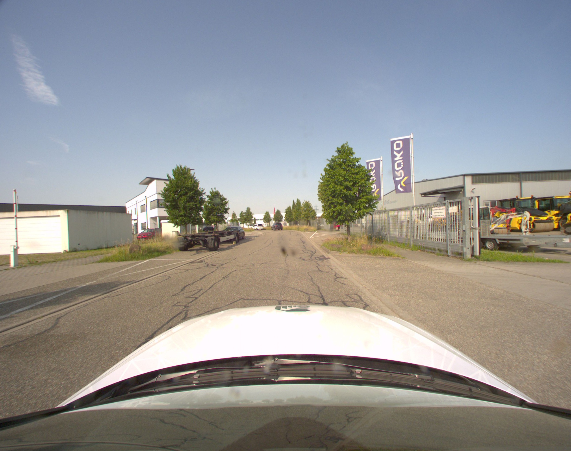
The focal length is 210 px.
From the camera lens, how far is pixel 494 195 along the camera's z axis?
32.7 metres

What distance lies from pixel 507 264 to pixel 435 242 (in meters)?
2.65

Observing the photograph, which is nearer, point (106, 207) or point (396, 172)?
point (396, 172)

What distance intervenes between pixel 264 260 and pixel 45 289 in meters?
6.60

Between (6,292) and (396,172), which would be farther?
(396,172)

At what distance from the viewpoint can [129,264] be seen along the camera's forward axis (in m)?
9.69

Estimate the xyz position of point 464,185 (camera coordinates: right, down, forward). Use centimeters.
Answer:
(2671, -591, 3269)

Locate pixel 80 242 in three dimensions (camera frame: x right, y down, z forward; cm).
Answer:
(-1562, 133, 1599)

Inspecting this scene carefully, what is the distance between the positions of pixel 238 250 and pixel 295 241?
6315mm

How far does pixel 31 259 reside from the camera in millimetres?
12103

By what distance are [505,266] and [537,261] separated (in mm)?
1438

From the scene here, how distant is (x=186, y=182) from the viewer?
53.6ft

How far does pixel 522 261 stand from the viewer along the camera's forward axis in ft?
21.5

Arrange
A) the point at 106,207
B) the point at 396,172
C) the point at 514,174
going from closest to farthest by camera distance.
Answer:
the point at 396,172, the point at 514,174, the point at 106,207

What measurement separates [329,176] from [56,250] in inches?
774

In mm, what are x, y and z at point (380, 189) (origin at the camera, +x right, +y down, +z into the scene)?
(6606, -2503, 15414)

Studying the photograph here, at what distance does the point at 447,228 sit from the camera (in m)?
8.12

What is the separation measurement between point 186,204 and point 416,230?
593 inches

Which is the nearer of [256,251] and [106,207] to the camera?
[256,251]

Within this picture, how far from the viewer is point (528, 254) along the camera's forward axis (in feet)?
24.0

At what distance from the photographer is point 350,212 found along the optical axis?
35.8 ft

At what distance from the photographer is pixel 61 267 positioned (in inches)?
362

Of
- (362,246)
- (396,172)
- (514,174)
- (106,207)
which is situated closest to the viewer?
(362,246)
